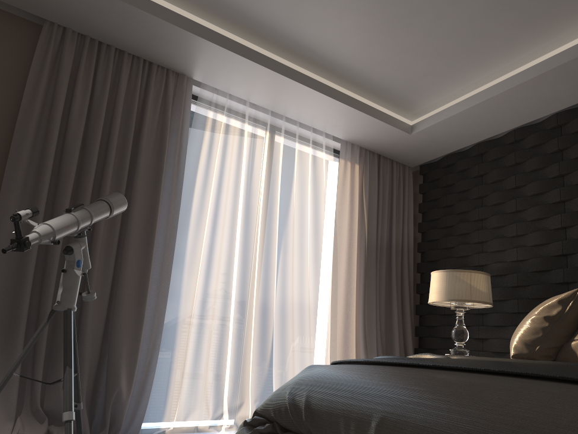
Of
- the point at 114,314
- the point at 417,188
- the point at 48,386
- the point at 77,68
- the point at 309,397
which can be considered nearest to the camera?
the point at 309,397

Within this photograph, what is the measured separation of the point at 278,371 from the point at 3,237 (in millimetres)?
2119

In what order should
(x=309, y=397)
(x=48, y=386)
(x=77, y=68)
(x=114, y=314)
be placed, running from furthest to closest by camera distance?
(x=77, y=68), (x=114, y=314), (x=48, y=386), (x=309, y=397)

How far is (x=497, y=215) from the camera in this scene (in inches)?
164

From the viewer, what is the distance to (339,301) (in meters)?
4.50

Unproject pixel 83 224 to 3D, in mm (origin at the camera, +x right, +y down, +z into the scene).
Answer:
(-1004, 35, 2702)

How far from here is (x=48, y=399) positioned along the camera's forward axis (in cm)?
304

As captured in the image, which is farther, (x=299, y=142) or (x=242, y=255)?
(x=299, y=142)

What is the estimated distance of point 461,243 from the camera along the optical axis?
178 inches

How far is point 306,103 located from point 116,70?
139cm

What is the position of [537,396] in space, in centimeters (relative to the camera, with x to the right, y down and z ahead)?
(64, 47, 131)

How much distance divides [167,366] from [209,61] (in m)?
2.08

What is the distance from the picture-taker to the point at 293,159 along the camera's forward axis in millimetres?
4431

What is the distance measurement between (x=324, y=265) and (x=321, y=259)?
63mm

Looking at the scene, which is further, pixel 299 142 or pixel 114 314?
pixel 299 142

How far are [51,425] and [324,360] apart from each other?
6.77ft

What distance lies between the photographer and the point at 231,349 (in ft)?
12.9

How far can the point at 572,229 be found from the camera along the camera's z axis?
3555 millimetres

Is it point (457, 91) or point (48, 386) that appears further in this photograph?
point (457, 91)

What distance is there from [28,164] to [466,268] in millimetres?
3329

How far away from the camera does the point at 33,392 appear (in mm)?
3010

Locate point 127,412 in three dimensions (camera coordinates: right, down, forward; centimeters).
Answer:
(-97, 118, 330)

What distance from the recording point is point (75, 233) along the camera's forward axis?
269 cm
